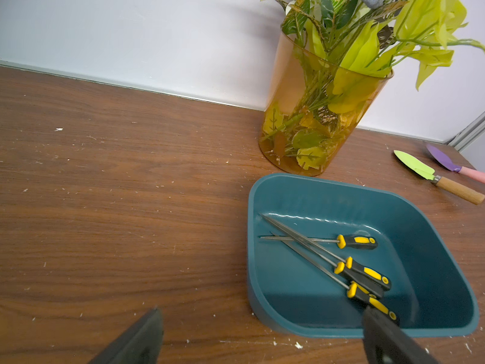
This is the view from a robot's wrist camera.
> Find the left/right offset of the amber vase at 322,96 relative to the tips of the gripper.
right 8.7 centimeters
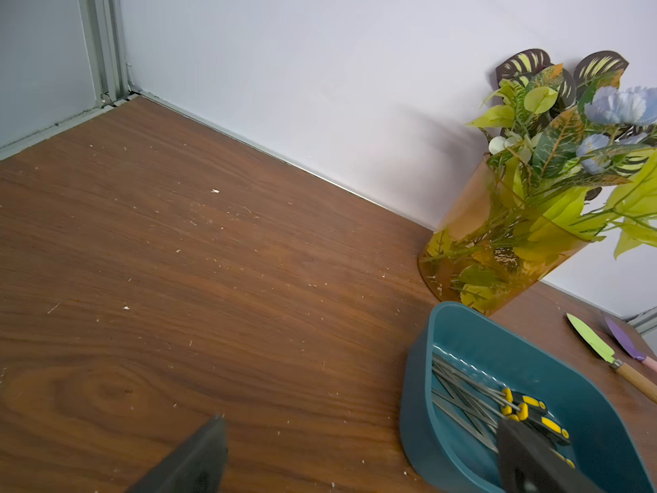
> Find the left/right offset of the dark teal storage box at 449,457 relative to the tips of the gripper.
right 6.1 centimeters
